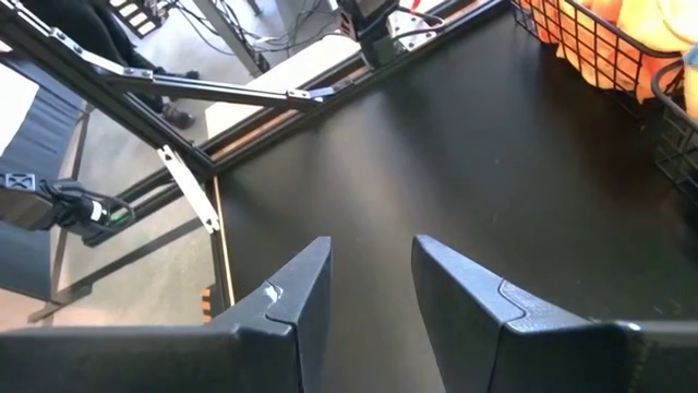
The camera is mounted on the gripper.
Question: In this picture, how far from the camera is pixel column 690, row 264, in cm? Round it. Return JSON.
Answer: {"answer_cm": 32}

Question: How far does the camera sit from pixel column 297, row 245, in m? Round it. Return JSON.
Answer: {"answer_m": 0.50}

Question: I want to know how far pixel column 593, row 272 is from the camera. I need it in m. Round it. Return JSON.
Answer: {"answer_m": 0.35}

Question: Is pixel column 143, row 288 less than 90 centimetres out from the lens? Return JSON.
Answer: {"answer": false}

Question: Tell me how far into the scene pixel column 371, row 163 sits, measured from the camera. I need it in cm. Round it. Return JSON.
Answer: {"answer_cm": 51}

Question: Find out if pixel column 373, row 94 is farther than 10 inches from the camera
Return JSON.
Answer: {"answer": true}

